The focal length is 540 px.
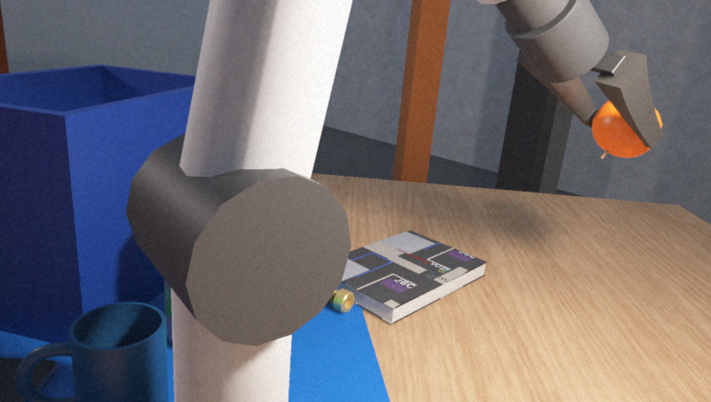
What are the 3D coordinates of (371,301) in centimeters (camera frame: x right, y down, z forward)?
(1.7, 11.2, 60.9)

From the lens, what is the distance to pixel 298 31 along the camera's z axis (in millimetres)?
257

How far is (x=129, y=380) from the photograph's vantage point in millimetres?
389

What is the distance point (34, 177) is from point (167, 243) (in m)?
0.263

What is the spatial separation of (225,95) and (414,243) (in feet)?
1.737

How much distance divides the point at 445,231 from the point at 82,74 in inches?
22.27

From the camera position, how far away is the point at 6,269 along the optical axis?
496 mm

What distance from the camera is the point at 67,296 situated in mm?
488

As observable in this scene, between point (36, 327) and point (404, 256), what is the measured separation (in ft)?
1.374

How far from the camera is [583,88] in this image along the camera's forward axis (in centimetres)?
53.4

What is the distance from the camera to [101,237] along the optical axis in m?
0.498

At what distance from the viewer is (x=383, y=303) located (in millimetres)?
593

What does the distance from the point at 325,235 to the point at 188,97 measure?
1.265 feet

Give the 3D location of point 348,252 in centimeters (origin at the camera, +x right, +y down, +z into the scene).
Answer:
(-0.4, 2.8, 29.9)

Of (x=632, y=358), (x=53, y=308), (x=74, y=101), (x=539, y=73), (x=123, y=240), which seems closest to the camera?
(x=539, y=73)

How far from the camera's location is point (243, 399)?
1.012 ft

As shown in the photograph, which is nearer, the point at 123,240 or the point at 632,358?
the point at 123,240

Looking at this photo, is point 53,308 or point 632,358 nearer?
point 53,308

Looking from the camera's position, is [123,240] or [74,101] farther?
[74,101]

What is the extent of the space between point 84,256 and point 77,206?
0.048 meters

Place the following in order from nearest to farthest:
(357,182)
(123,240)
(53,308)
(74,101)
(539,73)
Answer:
1. (539,73)
2. (53,308)
3. (123,240)
4. (74,101)
5. (357,182)

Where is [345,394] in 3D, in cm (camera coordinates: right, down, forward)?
(-0.8, 17.0, 47.6)

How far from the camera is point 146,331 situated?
441 mm
